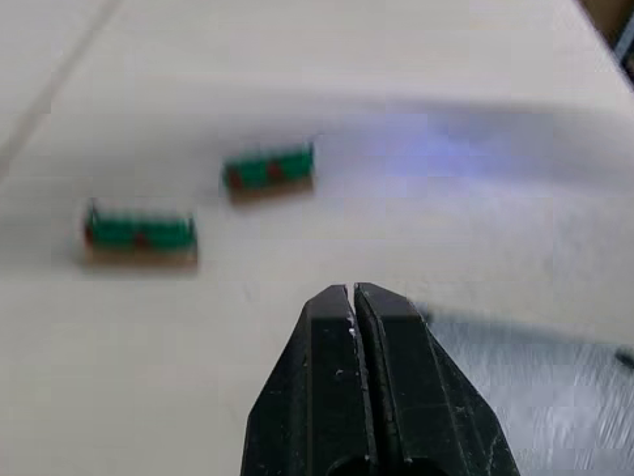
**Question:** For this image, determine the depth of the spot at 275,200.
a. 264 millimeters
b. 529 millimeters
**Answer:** a

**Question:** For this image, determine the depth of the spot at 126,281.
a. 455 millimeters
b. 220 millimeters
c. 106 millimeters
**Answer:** b

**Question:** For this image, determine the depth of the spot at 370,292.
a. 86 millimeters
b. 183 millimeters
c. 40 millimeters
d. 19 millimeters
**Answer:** a

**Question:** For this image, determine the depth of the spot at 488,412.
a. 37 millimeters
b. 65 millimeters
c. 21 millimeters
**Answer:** b

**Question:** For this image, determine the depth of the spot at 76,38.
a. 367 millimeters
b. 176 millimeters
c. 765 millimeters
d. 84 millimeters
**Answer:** a

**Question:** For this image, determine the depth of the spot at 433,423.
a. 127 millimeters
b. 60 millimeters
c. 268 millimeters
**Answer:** b

